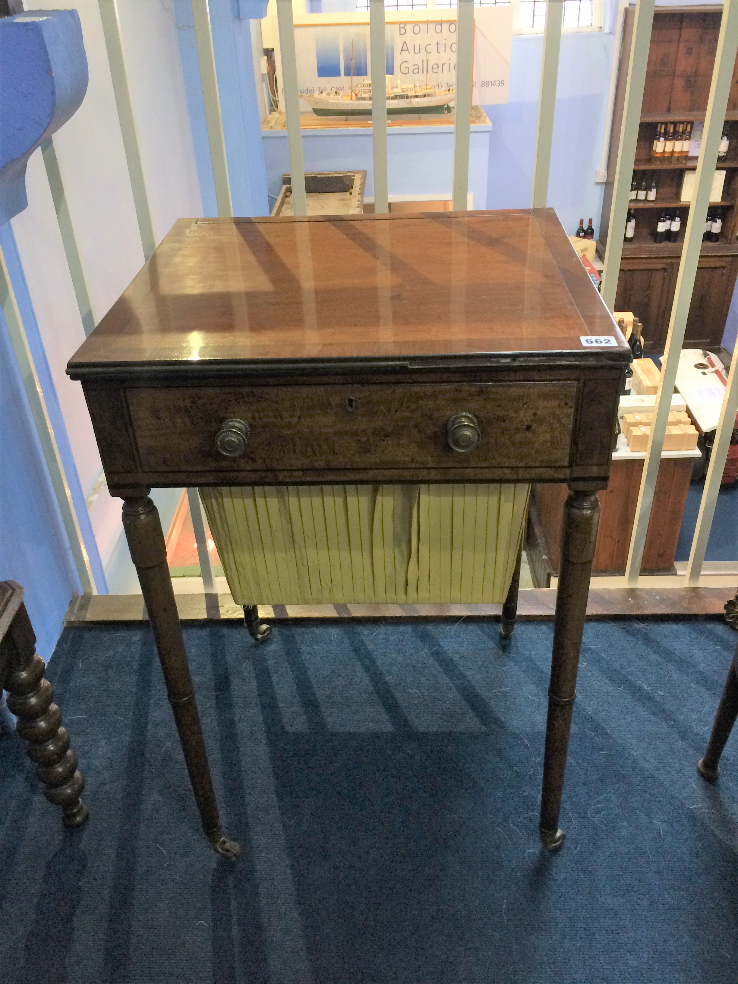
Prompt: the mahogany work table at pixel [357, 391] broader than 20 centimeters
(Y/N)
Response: Y

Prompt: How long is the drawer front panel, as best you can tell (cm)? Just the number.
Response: 43.0

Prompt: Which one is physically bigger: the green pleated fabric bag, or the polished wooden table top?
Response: polished wooden table top

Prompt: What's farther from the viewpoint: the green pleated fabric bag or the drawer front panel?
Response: green pleated fabric bag

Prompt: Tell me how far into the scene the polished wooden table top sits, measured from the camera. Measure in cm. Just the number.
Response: 122.4

